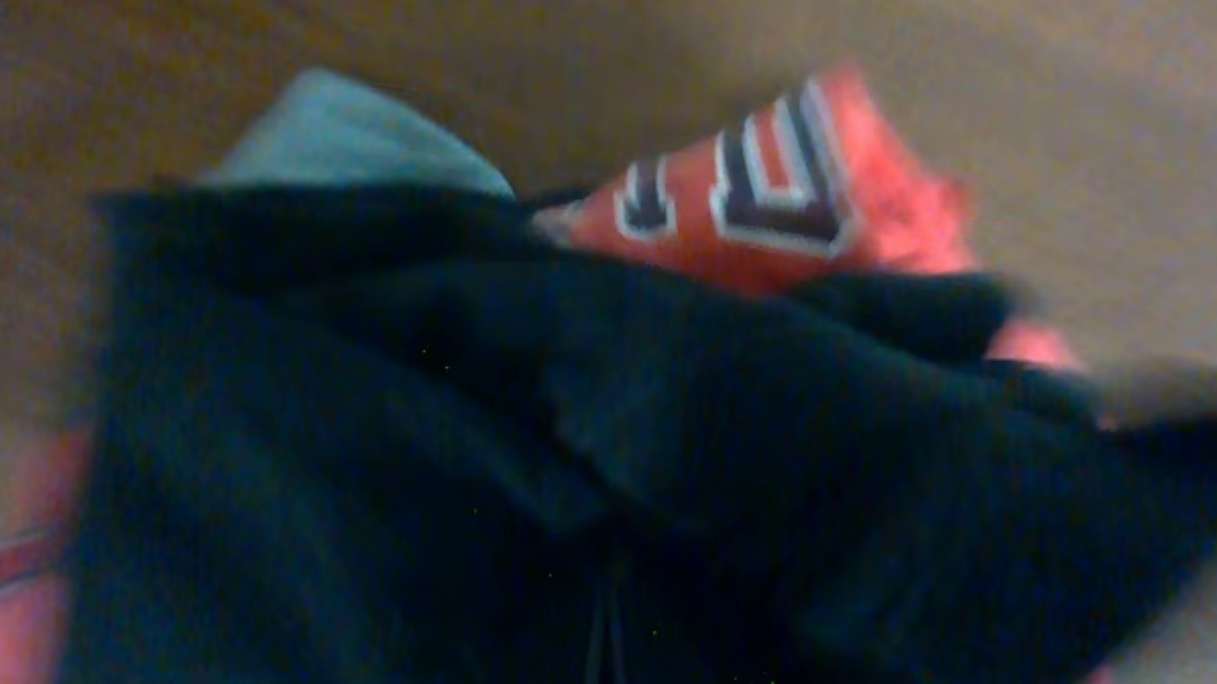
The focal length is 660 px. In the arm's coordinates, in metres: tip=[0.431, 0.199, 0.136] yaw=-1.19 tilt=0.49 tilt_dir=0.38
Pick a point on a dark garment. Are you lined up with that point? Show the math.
Dark garment: pixel (493, 463)
Where the gripper would land: (612, 427)
Gap right in the image ≈ -0.017 m
Gap up in the image ≈ 0.013 m, ignoring height (the point only appears below the landing spot because of the viewpoint)
Image right, in the arm's axes = (cos(yaw), sin(yaw)) = (cos(-1.19), sin(-1.19)) = (0.372, -0.928)
Image up, in the arm's axes = (-sin(yaw), cos(yaw)) = (0.928, 0.372)
Move = gap right × image right + gap up × image up = -0.017 × (0.372, -0.928) + 0.013 × (0.928, 0.372) = (0.006, 0.021) m
New position = tip + move = (0.431, 0.199) + (0.006, 0.021) = (0.437, 0.220) m
Distance to move = √(0.006² + 0.021²) = 0.022 m
Lined up (within 0.02 m)? 0.022 ≥ 0.02, so no
